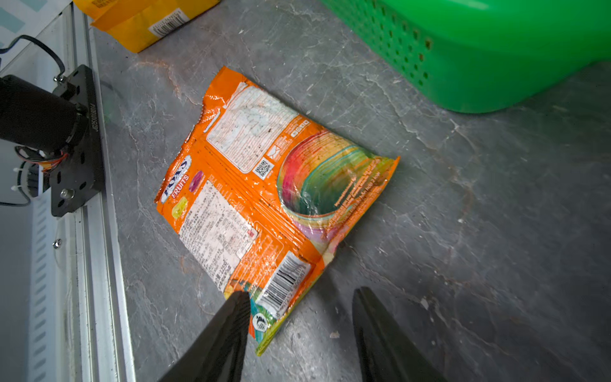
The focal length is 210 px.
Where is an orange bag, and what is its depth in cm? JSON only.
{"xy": [270, 187], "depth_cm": 14.0}
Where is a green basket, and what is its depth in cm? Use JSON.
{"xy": [482, 53], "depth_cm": 8.3}
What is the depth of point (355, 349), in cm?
12.3
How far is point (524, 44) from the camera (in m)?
0.075
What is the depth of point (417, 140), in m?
0.140
